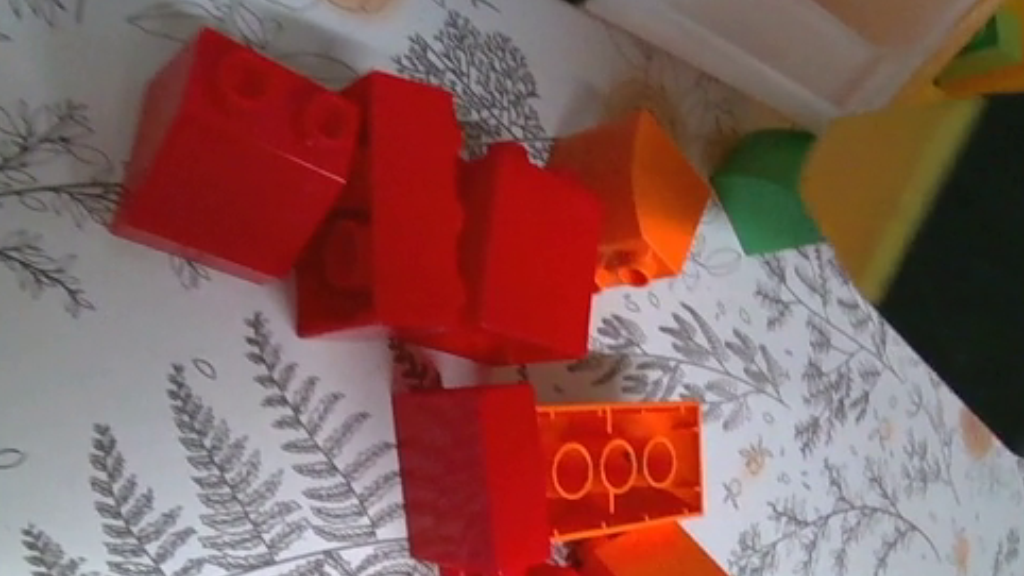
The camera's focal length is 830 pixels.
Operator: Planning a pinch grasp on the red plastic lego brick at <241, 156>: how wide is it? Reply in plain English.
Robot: Around 37 mm, I'd say.
